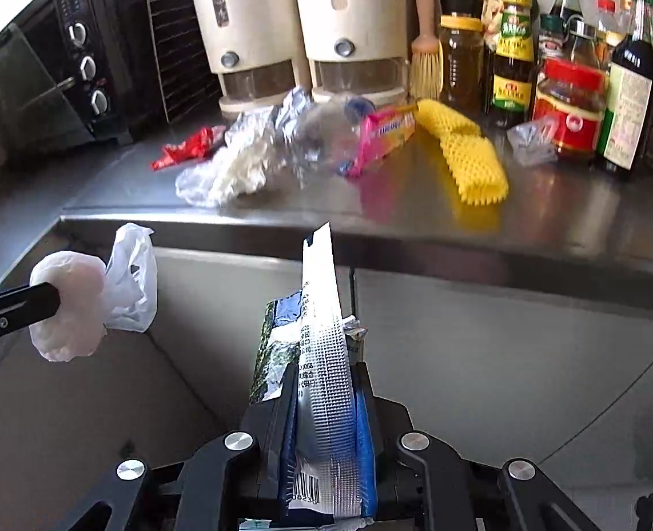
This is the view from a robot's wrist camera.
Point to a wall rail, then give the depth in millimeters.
This image doesn't seem to have a wall rail in it.

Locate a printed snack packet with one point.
x=317, y=348

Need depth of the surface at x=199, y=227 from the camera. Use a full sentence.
By my estimate, the surface at x=199, y=227 is 291 millimeters from the camera.

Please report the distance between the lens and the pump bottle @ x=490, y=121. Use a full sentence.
The camera can't see the pump bottle from here.

